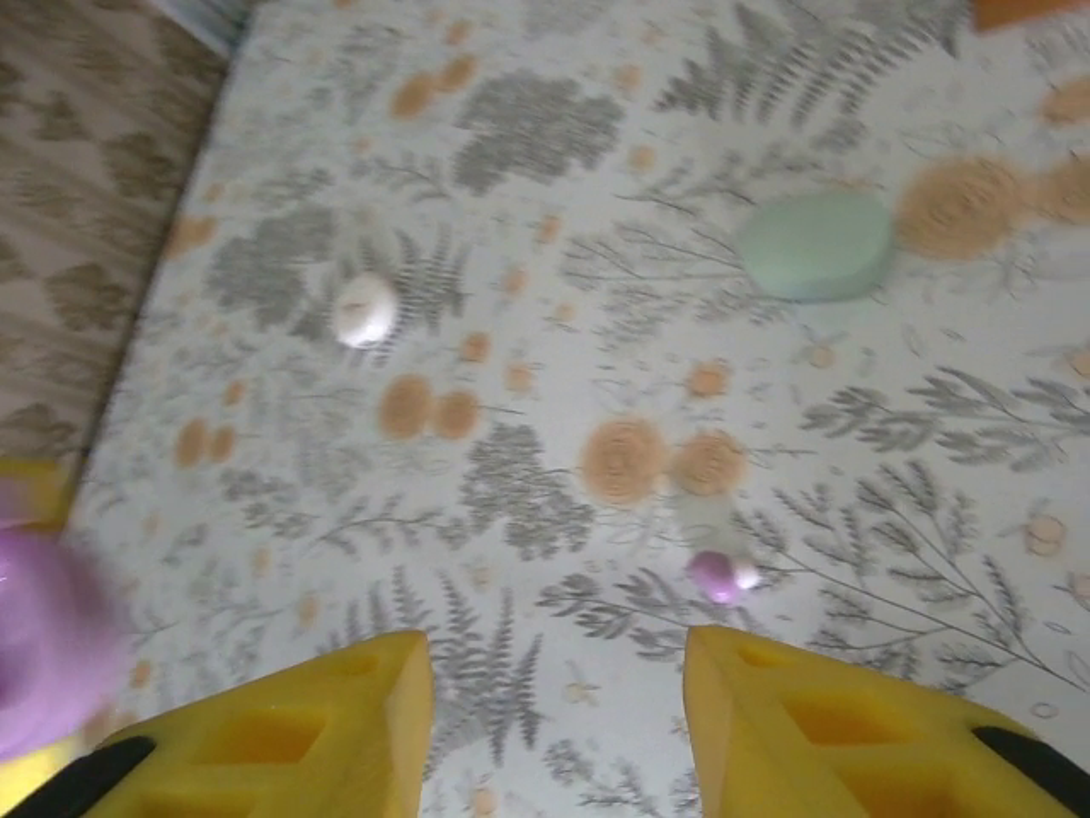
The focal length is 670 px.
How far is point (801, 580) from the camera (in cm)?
25.6
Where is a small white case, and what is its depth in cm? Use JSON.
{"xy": [365, 311], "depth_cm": 40.6}
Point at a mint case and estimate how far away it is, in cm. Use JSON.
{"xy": [818, 244], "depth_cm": 26.4}
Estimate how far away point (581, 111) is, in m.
0.387
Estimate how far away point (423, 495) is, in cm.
36.7
